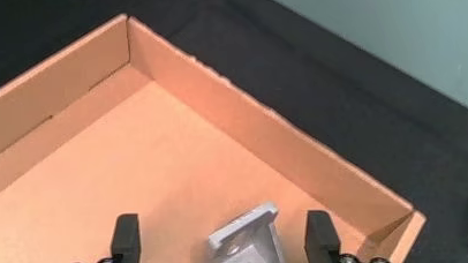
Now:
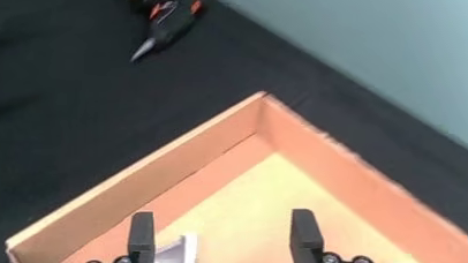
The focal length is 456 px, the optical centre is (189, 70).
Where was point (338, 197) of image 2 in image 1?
[219, 127]
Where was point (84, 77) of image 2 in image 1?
out of view
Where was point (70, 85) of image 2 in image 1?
out of view
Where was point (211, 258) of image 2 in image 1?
[62, 216]
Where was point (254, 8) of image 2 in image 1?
out of view
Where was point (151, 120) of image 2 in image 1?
[7, 59]
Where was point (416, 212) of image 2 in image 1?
[296, 139]
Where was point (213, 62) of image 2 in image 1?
out of view
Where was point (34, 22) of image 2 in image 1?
out of view
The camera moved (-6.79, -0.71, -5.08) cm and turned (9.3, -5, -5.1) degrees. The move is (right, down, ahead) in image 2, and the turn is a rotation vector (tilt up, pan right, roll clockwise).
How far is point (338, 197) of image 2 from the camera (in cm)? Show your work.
Match in image 1: (219, 127)
Lens distortion: small
With the camera's turn undone = (219, 127) rotated by (-9.3, 5, 5.1) degrees = (252, 210)
Shift in x = 252 − 338 = -86 px
Pixels from centre = 252 − 189 = 63 px
Depth = (focal length × move right − pixels from centre × move ahead) / shift = (456 × (-6.79) − 63 × (-5.08)) / (-86) = (-3096.24 − (-320.04)) / (-86) = -2776.2 / (-86) = 32.3 cm
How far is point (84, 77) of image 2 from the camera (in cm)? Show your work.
Match in image 1: out of view, so can't triangulate
Estimated depth ≈ 40.2 cm
